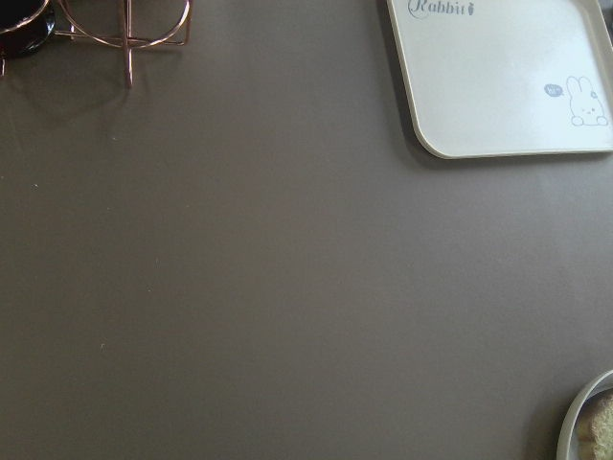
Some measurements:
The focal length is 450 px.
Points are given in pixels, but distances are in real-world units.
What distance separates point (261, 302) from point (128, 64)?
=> It comes to 21.7 centimetres.
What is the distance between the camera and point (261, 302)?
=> Estimated at 35.3 centimetres.
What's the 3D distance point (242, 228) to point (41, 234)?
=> Roughly 14.3 centimetres.
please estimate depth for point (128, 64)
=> It's about 35.6 centimetres away.
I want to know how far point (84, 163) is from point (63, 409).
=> Roughly 17.3 centimetres in a straight line.
